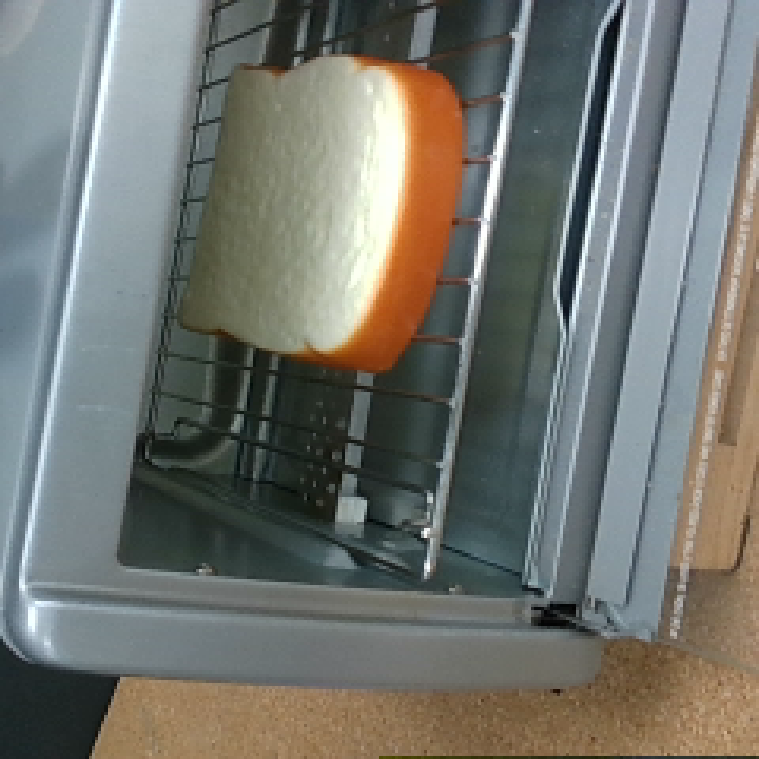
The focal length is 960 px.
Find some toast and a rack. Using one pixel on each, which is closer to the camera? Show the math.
Toast: at (317, 207), depth ≈ 31.4 cm
Rack: at (396, 412), depth ≈ 39.2 cm
Comparison: 31.4 < 39.2
Closer to the camera: toast
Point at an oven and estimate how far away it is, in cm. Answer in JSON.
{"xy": [49, 444], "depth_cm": 24.5}
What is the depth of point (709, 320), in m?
0.289
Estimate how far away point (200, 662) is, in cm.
25.1
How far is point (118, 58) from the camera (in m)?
0.243
